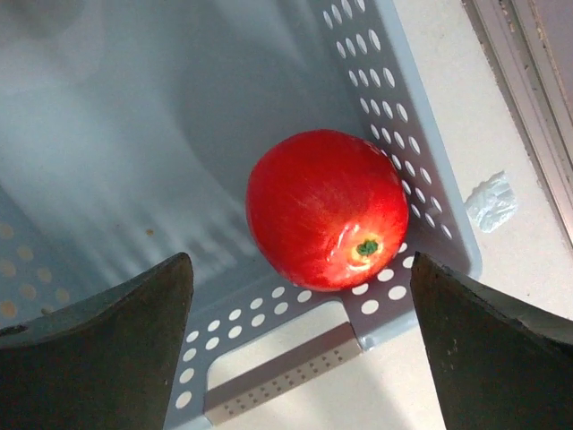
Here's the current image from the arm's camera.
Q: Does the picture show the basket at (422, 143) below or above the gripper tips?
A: above
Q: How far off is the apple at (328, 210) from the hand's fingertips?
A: 0.03 m
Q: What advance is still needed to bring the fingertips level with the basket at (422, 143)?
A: 0.04 m
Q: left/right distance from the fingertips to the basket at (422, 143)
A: 0.05 m right
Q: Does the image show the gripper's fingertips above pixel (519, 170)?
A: no
